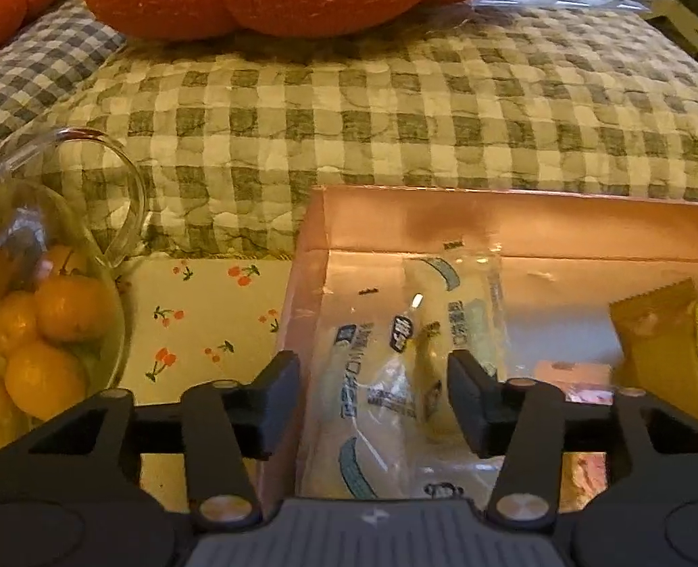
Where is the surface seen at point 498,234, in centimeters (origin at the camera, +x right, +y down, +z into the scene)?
(8.0, -2.6, 26.0)

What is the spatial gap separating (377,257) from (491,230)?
0.207 feet

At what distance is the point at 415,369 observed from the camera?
20.7 cm

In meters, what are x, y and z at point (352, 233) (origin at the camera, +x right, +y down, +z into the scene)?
(0.002, -0.027, 0.268)

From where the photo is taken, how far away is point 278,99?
0.26m

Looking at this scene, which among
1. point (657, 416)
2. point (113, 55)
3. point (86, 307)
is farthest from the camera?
point (113, 55)

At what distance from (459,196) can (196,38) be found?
0.19m

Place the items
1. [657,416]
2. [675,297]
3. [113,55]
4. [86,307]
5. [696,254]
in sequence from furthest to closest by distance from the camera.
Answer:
1. [113,55]
2. [696,254]
3. [86,307]
4. [675,297]
5. [657,416]

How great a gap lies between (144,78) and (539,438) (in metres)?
0.30

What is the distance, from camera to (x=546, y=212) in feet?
0.81

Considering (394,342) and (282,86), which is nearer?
(394,342)

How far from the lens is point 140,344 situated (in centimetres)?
24.1

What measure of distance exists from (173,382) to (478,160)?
7.62 inches

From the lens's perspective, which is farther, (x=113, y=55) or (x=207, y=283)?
(x=113, y=55)

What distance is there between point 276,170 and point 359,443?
152 millimetres

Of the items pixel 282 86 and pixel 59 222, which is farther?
pixel 282 86

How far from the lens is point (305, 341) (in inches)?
8.53

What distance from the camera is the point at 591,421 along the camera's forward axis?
0.287 ft

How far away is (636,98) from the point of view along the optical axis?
268 millimetres

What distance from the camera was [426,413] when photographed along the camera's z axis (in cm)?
19.2

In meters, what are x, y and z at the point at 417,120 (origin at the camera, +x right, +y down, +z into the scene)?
(0.037, -0.088, 0.261)

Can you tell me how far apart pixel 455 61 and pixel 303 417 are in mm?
226

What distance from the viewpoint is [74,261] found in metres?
0.21
